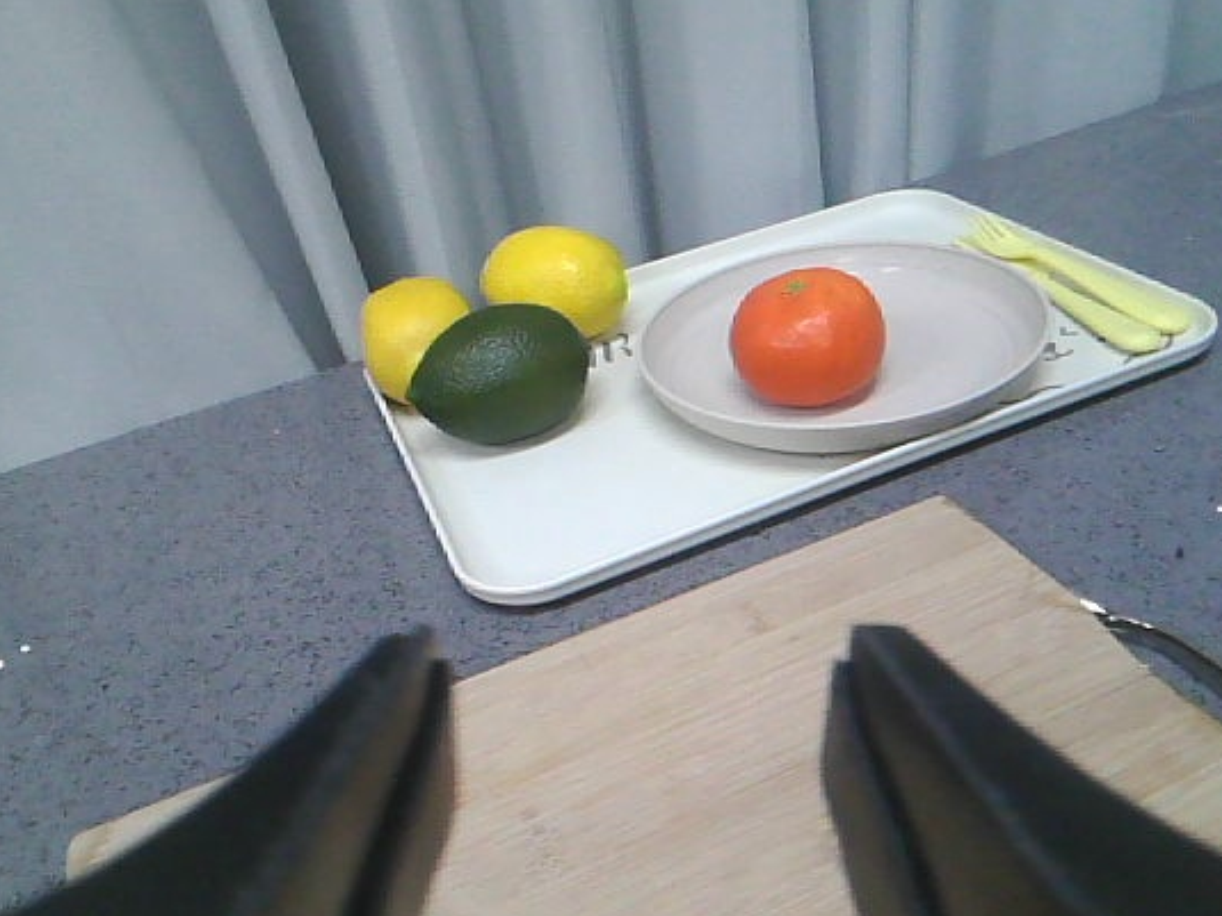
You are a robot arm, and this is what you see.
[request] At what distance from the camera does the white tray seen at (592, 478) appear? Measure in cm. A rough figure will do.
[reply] ~51cm
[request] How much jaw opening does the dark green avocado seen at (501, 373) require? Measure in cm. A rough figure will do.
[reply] ~8cm
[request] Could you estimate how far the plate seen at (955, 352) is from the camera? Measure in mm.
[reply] ~557mm
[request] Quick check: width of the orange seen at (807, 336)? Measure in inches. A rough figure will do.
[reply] ~3in
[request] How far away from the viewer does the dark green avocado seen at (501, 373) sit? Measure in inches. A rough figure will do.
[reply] ~20in
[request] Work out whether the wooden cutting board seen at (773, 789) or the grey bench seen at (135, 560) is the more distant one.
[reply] The grey bench
